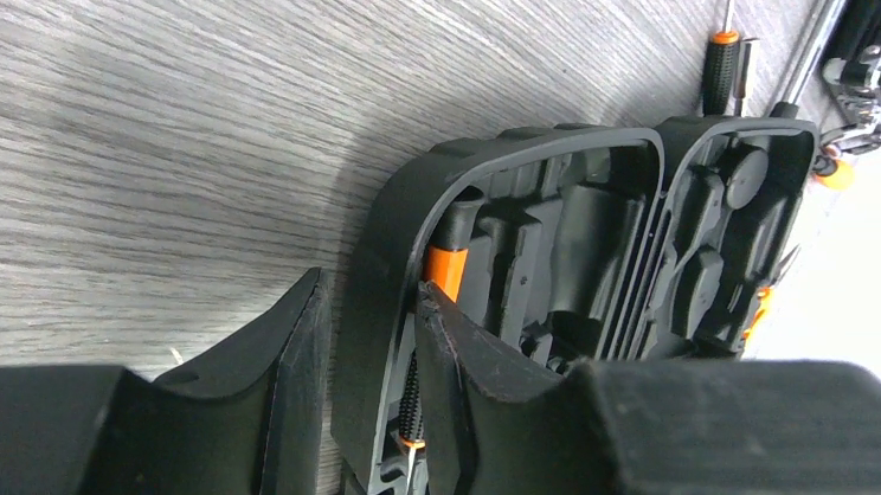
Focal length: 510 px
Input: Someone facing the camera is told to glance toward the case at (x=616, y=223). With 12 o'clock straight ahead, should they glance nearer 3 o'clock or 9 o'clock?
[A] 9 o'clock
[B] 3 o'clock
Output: A
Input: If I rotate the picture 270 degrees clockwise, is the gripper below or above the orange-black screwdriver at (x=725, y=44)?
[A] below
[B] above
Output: A
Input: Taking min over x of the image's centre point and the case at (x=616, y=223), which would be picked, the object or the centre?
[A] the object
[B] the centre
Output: B
